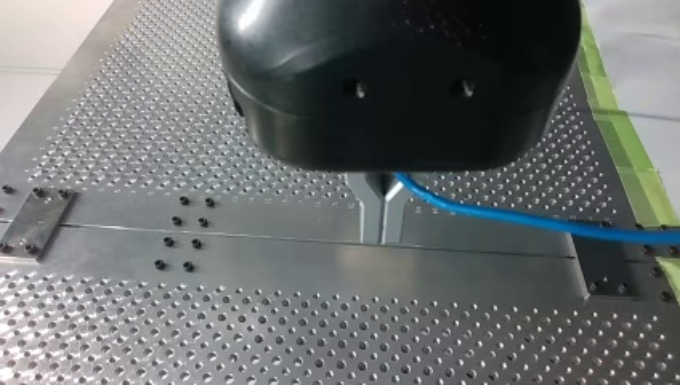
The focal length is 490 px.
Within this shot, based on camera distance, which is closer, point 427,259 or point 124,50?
point 427,259

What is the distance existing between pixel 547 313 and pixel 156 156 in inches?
19.48

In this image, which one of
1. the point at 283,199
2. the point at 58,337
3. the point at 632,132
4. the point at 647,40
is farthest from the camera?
the point at 647,40

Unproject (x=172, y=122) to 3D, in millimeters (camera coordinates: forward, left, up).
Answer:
(667, 236, 116)

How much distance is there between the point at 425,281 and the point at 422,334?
2.38 inches

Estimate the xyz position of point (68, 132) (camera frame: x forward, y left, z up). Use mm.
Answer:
(652, 369, 100)

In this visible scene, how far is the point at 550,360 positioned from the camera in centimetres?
46.3

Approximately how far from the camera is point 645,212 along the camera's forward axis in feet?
1.90

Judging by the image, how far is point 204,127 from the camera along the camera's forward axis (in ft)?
2.18

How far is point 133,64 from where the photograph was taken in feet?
2.47

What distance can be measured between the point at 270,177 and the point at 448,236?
0.23m

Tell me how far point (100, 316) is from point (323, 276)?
221 mm

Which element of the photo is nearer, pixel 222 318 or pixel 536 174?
pixel 222 318

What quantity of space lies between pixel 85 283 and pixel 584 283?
51.6cm

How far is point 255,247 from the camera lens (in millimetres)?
535

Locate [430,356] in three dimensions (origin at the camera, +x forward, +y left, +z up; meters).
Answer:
(0.458, -0.080, -0.140)

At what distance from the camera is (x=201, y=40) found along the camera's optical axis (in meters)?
0.80

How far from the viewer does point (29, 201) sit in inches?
22.30

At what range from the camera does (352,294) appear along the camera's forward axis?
1.640 feet

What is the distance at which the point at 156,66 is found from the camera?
2.467 feet

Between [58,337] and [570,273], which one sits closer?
[58,337]

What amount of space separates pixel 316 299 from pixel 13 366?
28.3cm

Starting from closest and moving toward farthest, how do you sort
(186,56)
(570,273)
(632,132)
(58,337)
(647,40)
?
(58,337) → (570,273) → (632,132) → (186,56) → (647,40)
